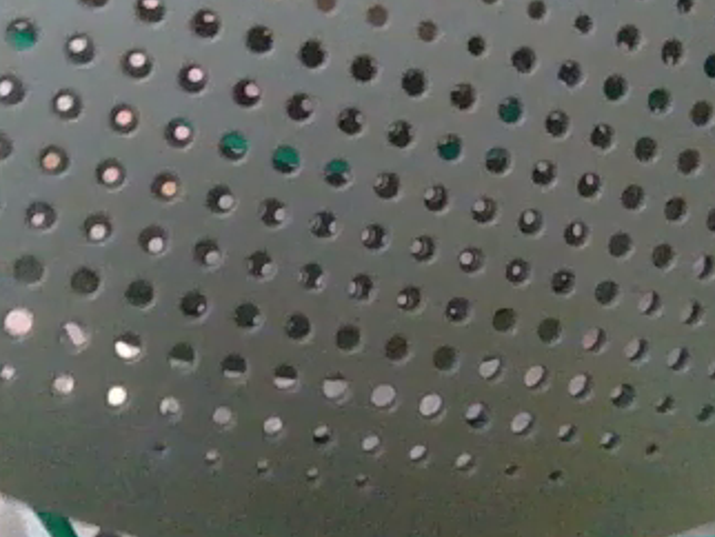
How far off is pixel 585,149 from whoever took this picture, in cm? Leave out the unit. 7.3
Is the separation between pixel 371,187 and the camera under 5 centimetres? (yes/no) No.
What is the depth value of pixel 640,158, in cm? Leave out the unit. 7.6
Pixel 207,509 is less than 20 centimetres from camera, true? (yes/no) Yes.
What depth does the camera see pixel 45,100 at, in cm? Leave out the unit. 6.5
